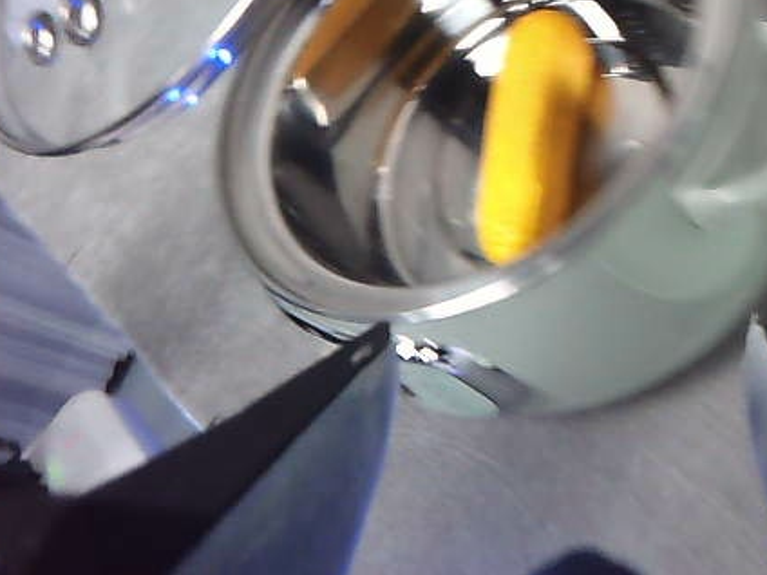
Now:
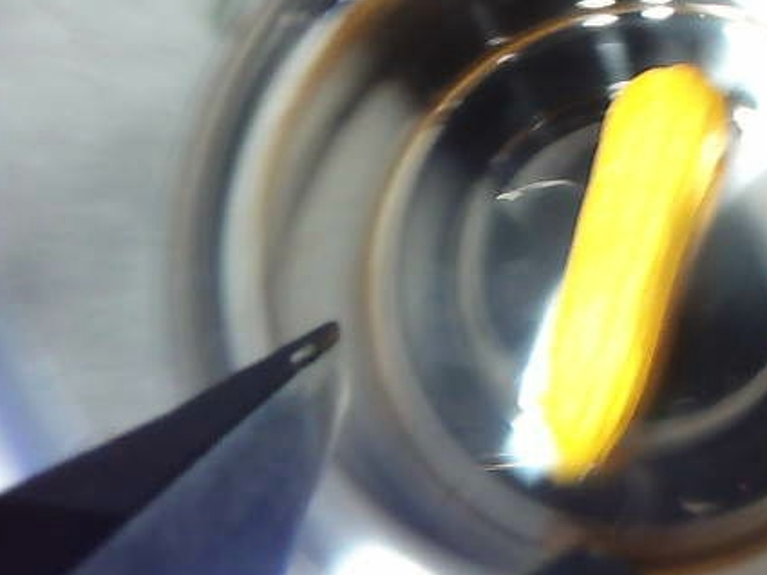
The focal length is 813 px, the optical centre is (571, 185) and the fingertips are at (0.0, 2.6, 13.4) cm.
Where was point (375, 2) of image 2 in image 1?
[346, 8]
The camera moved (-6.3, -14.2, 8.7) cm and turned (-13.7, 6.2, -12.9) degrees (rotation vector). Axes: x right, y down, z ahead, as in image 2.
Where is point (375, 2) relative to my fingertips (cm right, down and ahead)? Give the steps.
Match in image 1: (346, 8)
Lens distortion: small
Corrected for the turn = (346, 8) rotated by (13.7, -6.2, 12.9) degrees = (297, -286)
Parallax in y = -286 - 2 = -288 px
Pixels from centre = -286 - 185 = -471 px
Depth = (focal length * move down - pixels from centre * move ahead) / parallax = (813 * (-14.2) - (-471) * 8.7) / (-288) = (-11544.6 - (-4097.7)) / (-288) = -7446.9 / (-288) = 25.9 cm
Right of the camera = (x - centre x) * depth / focal length = (375 - 571) * 25.9 / 813 = -6.2 cm
Down from the camera = (y - centre y) * depth / focal length = (2 - 185) * 25.9 / 813 = -5.8 cm
From the fingertips = (right, down, depth) - fingertips = (-6.2, -5.8, 25.9) - (0.0, 2.6, 13.4) = (-6.2, -8.4, 12.5) cm
Is that point where the fingertips would close? no
